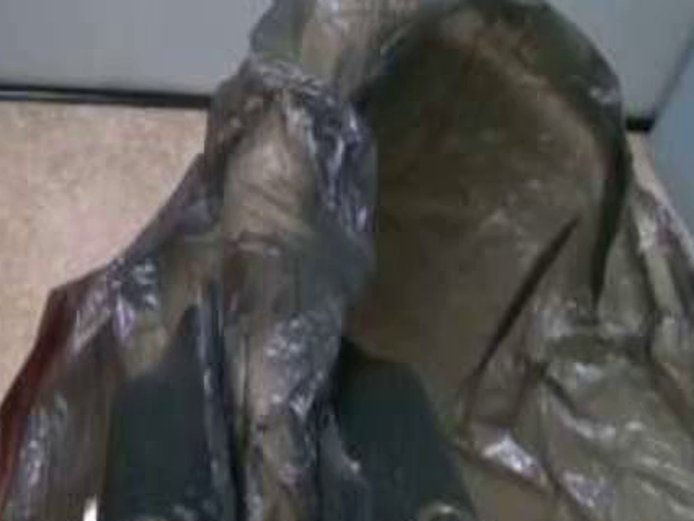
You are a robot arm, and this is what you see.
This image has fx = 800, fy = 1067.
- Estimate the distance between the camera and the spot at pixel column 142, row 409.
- 11.8 centimetres.
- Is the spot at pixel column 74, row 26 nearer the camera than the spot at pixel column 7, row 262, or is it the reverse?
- The spot at pixel column 7, row 262.
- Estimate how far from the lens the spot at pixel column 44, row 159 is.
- 78.0 centimetres.
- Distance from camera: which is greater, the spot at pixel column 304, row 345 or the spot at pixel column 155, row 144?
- The spot at pixel column 155, row 144.
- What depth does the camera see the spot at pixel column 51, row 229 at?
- 72.5 centimetres.
